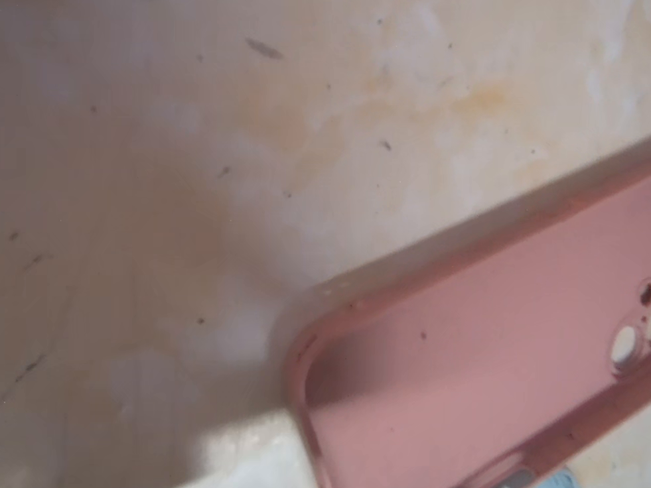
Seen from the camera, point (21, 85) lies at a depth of 8.0 centimetres.
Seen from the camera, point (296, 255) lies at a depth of 10.4 centimetres.
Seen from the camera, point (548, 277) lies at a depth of 13.5 centimetres.
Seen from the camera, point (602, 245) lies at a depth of 14.2 centimetres.
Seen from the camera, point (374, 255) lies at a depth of 11.2 centimetres.
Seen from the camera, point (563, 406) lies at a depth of 14.7 centimetres.
